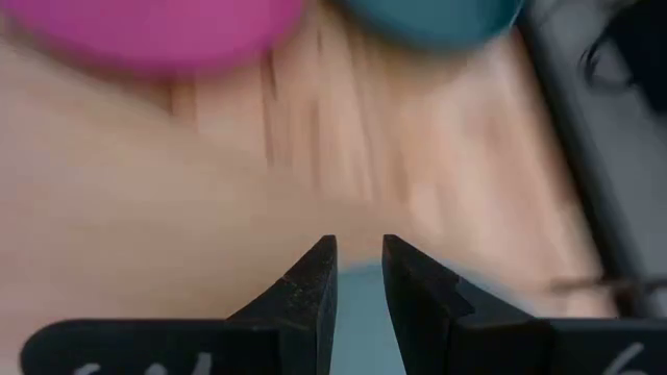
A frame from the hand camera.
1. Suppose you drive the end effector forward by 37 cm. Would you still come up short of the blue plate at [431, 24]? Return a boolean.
False
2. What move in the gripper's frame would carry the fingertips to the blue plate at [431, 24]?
3.2 in to the right; 3.6 in up; 9.9 in forward.
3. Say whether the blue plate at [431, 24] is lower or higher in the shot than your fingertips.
Higher.
